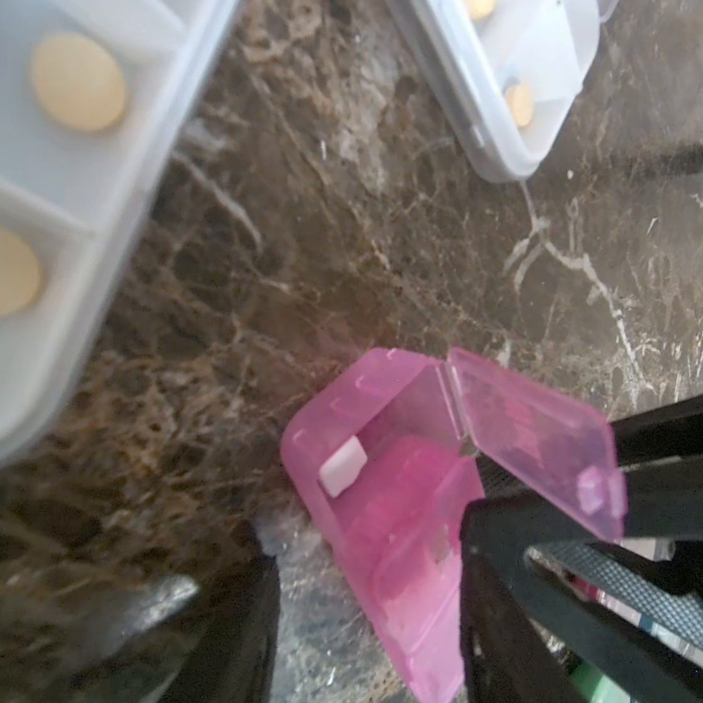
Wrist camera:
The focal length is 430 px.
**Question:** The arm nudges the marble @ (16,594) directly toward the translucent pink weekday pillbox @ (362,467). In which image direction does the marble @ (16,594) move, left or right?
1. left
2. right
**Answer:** 2

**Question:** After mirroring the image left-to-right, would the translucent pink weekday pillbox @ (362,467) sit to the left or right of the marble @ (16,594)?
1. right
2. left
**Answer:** 2

